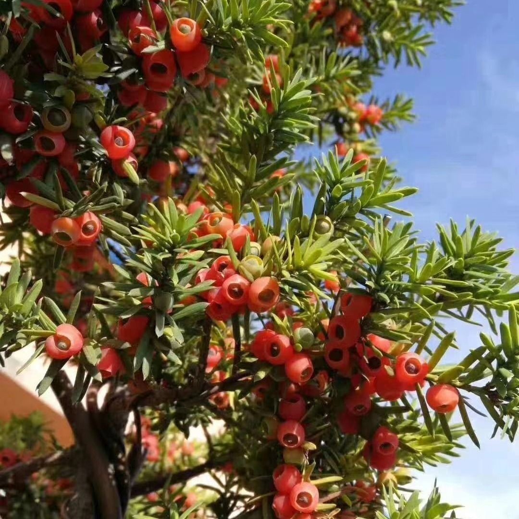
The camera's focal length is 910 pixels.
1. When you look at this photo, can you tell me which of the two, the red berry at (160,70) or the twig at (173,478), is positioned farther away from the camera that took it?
the twig
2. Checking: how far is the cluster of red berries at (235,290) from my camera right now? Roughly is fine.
10 inches
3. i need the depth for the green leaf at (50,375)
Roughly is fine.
10 inches
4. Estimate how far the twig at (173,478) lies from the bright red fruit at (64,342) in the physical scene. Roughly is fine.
5 inches
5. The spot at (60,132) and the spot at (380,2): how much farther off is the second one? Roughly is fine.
8 inches
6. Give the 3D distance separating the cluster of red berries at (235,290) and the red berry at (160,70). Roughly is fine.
3 inches
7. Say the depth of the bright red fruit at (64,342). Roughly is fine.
10 inches
